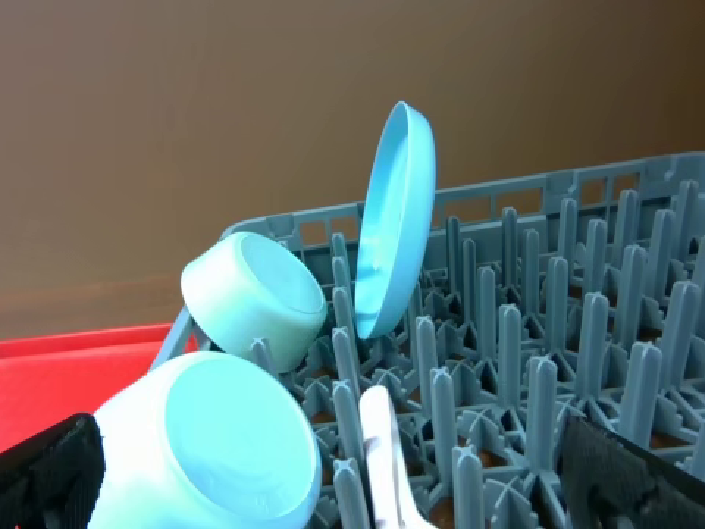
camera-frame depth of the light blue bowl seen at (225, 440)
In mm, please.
It's roughly 209 mm from the lens.
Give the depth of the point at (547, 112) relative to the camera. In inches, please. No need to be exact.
That's 22 in.
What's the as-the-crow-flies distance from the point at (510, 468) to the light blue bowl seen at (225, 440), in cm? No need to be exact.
My estimate is 17 cm.
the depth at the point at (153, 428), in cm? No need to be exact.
It's 19 cm away.
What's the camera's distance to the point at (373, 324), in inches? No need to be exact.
Roughly 13 in.
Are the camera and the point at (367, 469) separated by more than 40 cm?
No
